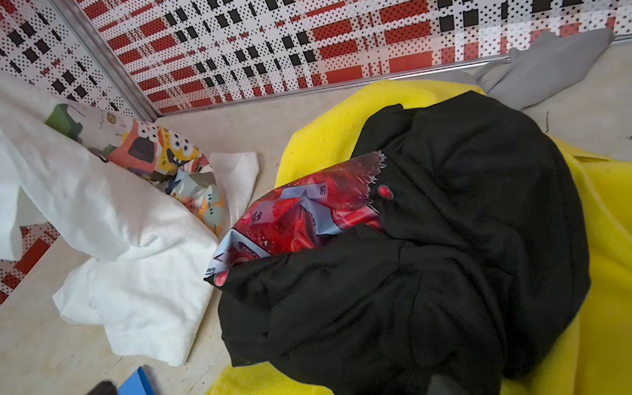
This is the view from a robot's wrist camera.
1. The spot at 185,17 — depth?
Roughly 25 inches.
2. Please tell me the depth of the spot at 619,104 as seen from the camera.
15 inches, roughly.
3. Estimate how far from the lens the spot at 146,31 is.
27 inches.
